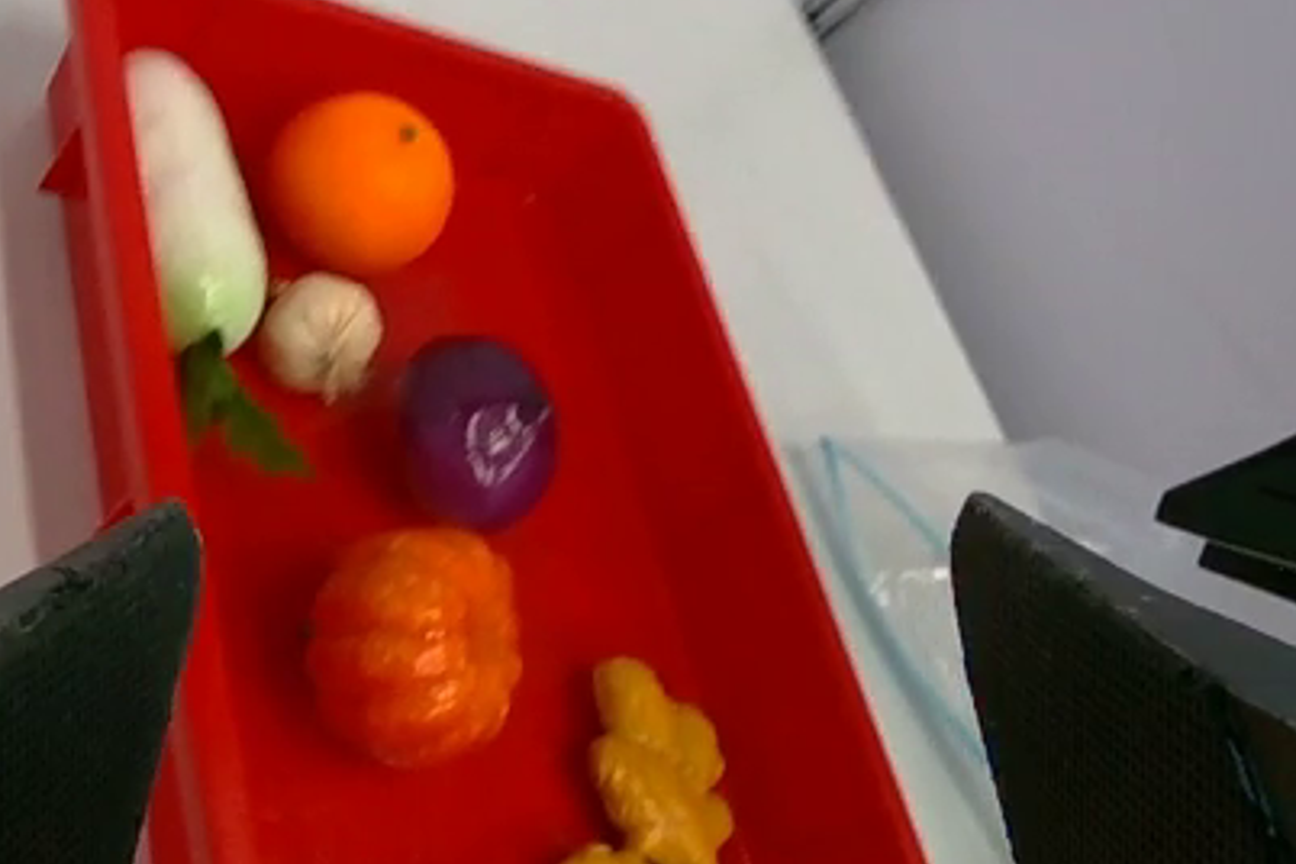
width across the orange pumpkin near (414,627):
70 mm
